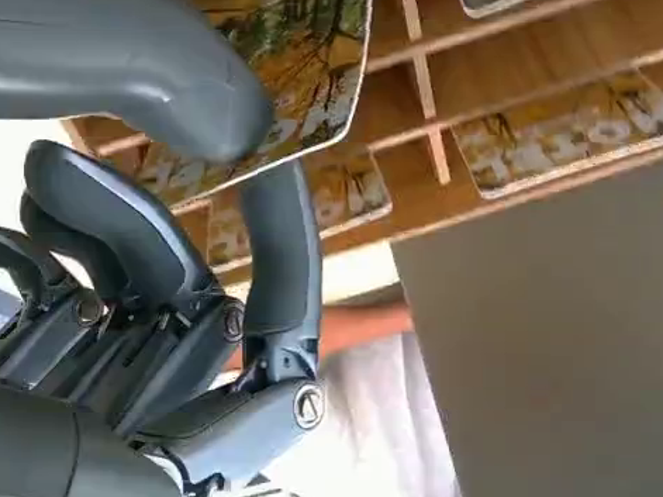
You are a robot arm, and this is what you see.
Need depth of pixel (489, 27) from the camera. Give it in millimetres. ~170 mm.
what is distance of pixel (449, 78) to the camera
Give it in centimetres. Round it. ~19 cm.
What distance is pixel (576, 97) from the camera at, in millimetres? ~185 mm.
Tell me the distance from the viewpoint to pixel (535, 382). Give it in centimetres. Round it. ~28 cm.
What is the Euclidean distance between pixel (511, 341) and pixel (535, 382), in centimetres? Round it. ~2 cm.
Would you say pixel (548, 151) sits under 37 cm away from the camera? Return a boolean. True
